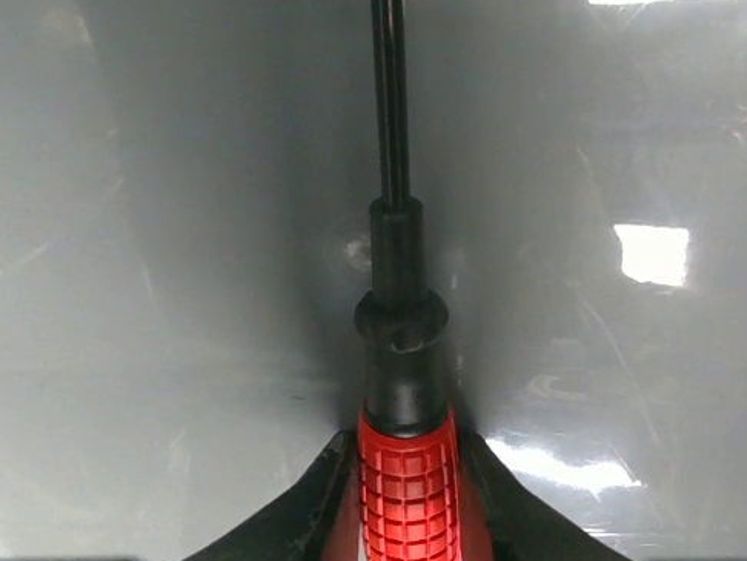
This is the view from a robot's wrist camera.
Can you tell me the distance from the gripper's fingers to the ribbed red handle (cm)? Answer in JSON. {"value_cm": 1.8}
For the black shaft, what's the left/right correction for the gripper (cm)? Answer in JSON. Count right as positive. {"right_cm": -0.4}
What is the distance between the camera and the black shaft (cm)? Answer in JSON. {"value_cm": 10.1}
